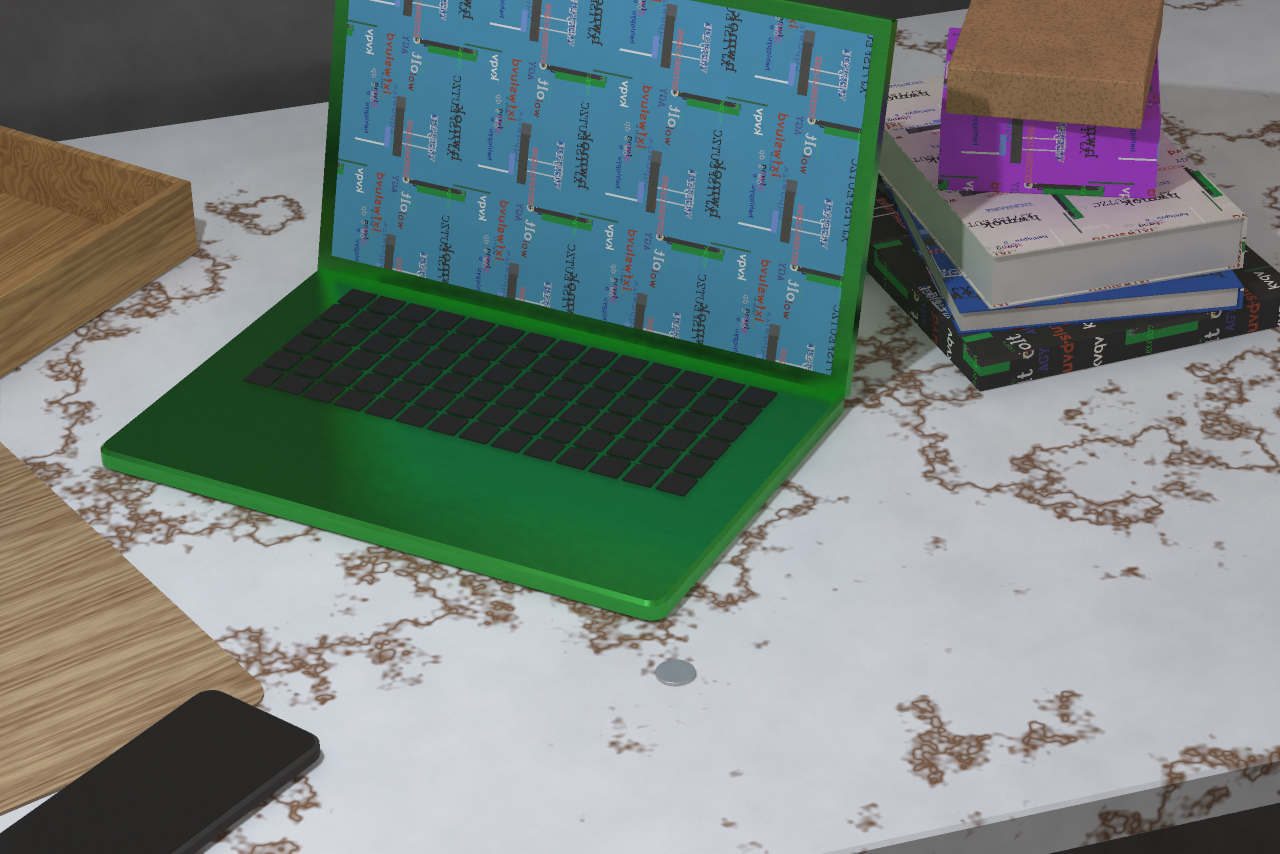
Operator: Guess how far the laptop near <556, 290> is from the lens. Answer in a sentence.
Robot: From the lens, the laptop near <556, 290> is about 1.67 m away.
Operator: Let me know the depth of the box near <1056, 60>. Answer in a sentence.
Robot: Seen from the camera, the box near <1056, 60> lies at a depth of 1.65 m.
Operator: Tell me whether the coin near <675, 672> is closer to the camera than the spot at <483, 131>. (Y/N)
Robot: Y
Operator: Depth reading at the spot at <1112, 146>? Answer in a sentence.
Robot: The spot at <1112, 146> is at a depth of 1.66 m.
Operator: whether the spot at <1051, 503> is farther from the viewer than the spot at <46, 837>
(Y/N)
Robot: Y
